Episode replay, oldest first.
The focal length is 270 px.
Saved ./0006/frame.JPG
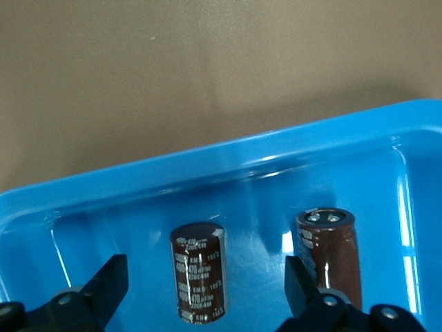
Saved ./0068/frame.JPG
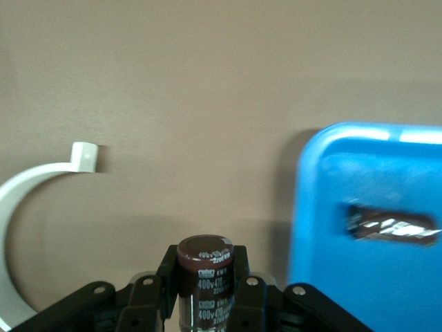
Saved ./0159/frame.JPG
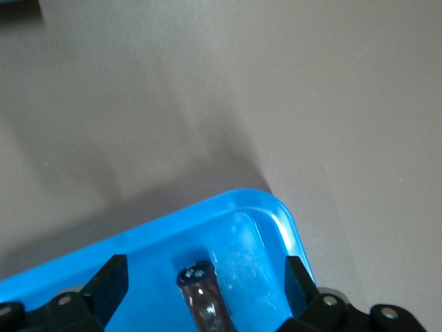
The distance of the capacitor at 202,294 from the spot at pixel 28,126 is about 0.17 meters.
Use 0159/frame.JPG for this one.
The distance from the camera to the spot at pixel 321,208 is 0.22 meters.
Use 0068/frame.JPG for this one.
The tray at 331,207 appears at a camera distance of 0.24 meters.
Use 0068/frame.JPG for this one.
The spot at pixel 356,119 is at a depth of 0.23 meters.
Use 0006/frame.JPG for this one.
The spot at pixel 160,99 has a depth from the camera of 0.15 meters.
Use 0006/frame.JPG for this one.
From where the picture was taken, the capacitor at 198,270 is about 0.14 meters away.
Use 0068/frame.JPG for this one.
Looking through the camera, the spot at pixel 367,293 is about 0.24 meters away.
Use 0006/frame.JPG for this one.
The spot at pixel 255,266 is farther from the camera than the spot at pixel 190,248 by 0.03 meters.
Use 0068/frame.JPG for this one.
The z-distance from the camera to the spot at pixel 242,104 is 0.24 meters.
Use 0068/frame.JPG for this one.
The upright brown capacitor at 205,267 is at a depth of 0.13 meters.
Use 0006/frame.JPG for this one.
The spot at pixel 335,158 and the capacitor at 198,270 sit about 0.10 meters from each other.
